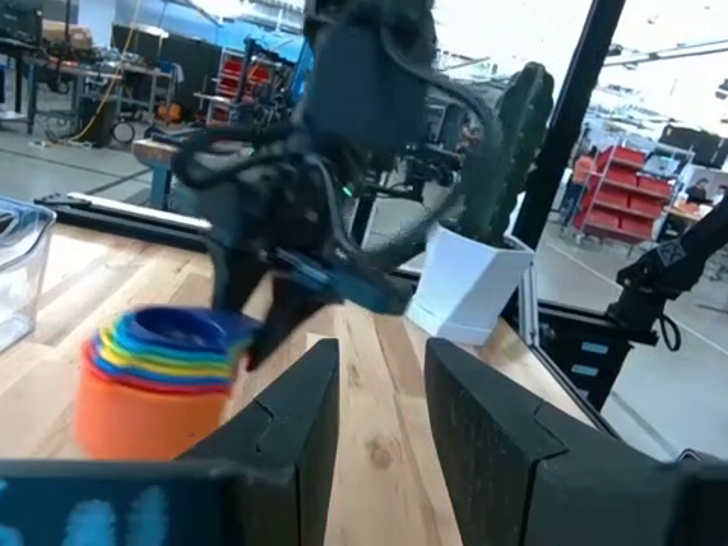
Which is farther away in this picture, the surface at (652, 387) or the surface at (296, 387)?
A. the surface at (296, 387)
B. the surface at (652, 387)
B

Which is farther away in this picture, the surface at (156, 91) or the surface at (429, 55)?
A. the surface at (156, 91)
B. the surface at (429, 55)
A

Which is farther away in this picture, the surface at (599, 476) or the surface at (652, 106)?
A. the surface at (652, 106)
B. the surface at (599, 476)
A

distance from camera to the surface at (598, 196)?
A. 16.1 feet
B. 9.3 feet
A

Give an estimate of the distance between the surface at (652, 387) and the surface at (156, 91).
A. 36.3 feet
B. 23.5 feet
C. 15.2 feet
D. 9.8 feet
C

